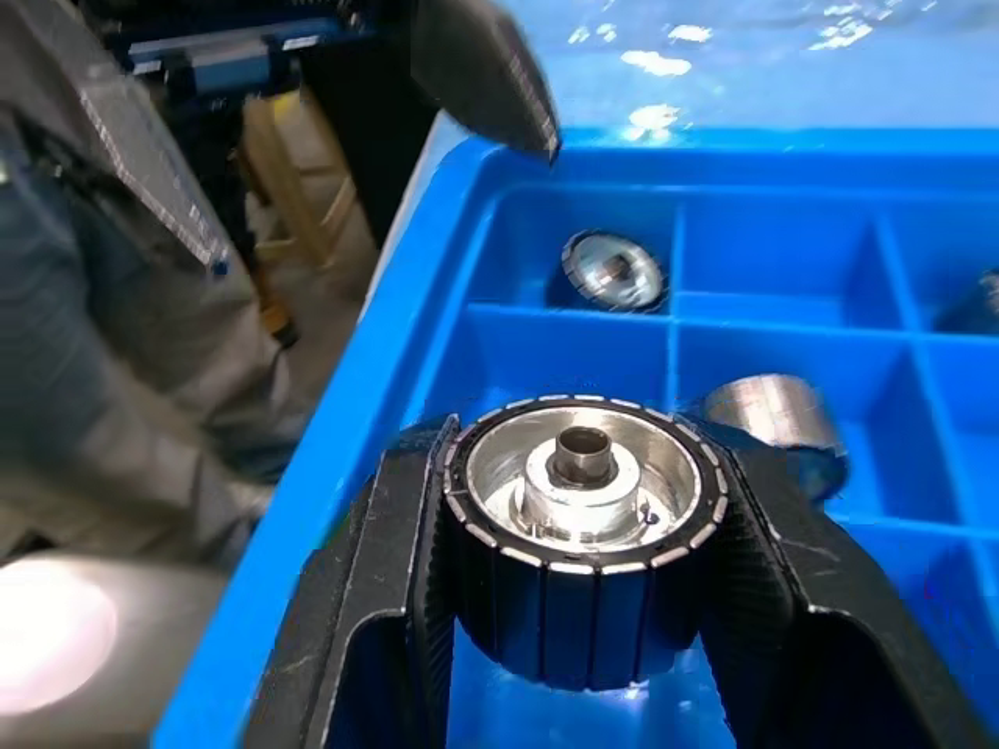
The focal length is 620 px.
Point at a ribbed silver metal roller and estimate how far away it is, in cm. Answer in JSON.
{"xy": [587, 500], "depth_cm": 7.3}
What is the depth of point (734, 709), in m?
0.071
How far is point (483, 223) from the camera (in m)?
0.176
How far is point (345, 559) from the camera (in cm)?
6.6
